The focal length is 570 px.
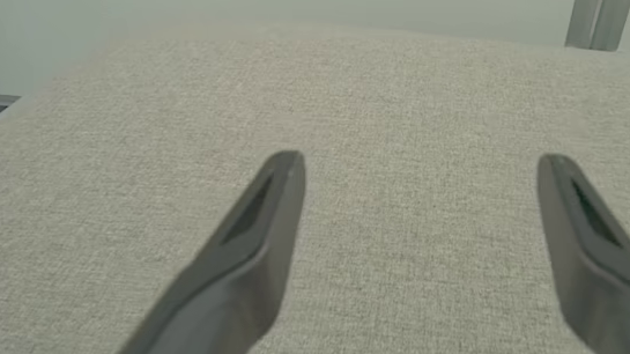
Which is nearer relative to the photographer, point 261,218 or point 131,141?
point 261,218

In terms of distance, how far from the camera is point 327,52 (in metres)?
0.428

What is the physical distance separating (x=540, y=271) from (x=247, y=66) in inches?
10.08

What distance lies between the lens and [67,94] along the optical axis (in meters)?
0.408

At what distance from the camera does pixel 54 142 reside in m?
0.351

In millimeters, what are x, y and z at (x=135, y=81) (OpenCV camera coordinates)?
(-121, -67, 407)

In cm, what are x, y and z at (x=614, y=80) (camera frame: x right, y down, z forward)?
(22.0, -7.1, 38.1)

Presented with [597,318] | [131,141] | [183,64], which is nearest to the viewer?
[597,318]

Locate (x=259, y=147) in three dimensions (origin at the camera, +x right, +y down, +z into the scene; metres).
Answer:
(-0.029, -0.017, 0.325)

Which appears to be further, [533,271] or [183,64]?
[183,64]

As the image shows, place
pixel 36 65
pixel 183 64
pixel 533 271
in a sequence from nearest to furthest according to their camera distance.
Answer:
pixel 533 271
pixel 183 64
pixel 36 65

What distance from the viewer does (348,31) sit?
0.470m

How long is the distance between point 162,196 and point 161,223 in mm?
21

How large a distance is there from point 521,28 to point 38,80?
756 mm

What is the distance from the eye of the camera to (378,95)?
1.192ft

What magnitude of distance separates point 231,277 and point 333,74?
1.070ft

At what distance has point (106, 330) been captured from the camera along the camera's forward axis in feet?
0.779

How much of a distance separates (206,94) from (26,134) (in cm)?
10.8

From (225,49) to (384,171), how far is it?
0.205 metres

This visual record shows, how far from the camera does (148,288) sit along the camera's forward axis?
251 mm

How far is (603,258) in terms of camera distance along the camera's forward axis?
0.246 ft

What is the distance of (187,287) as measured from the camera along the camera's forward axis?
79mm

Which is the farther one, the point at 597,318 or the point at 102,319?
the point at 102,319
